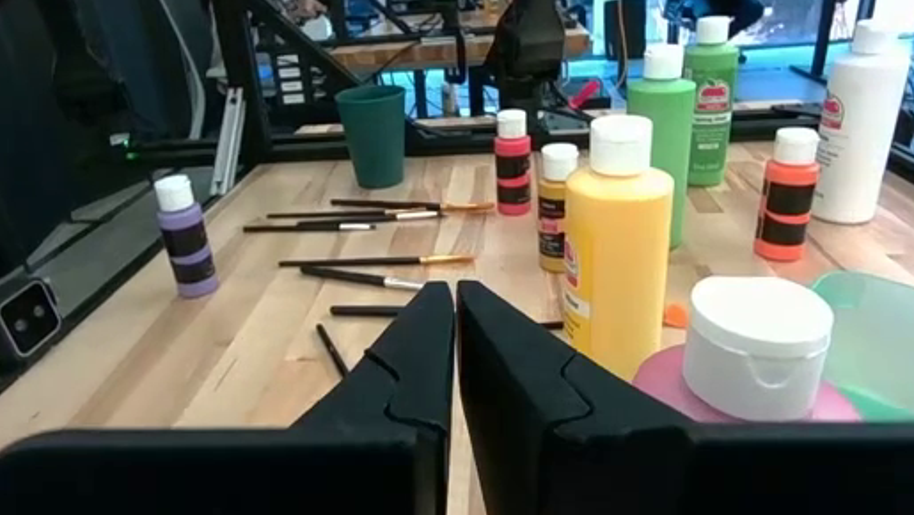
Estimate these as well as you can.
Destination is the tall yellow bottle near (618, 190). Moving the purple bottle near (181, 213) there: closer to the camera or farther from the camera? Closer.
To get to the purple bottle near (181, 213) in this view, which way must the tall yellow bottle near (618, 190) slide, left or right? Left.
